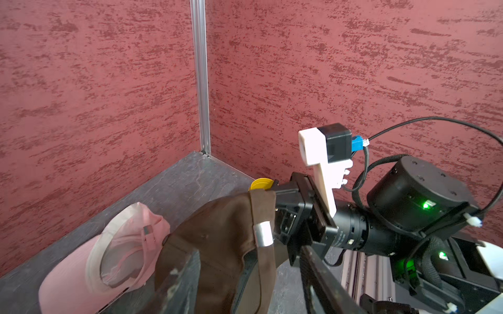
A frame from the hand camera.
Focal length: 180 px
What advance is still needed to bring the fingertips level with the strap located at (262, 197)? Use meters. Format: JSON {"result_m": 0.094}
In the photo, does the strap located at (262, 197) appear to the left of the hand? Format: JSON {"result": false}
